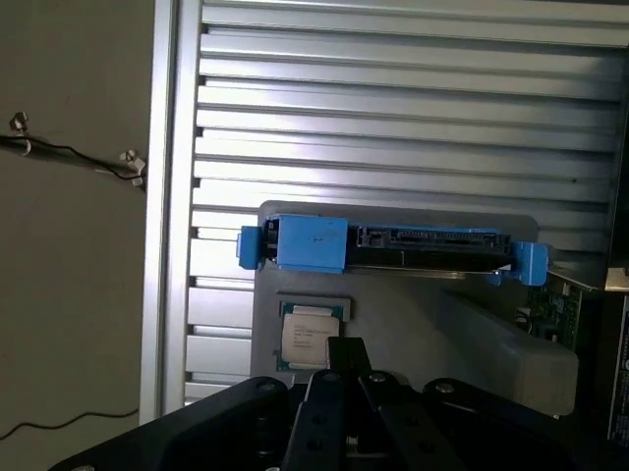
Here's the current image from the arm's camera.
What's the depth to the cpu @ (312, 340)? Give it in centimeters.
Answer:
28.5 cm
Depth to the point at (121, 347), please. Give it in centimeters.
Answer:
114.4 cm
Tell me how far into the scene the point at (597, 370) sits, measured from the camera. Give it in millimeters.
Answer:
290 mm
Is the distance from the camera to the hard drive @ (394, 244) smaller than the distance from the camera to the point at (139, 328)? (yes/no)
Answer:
yes
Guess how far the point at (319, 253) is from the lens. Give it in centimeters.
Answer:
14.3 cm
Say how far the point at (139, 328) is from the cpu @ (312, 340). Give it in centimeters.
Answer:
101.2 cm
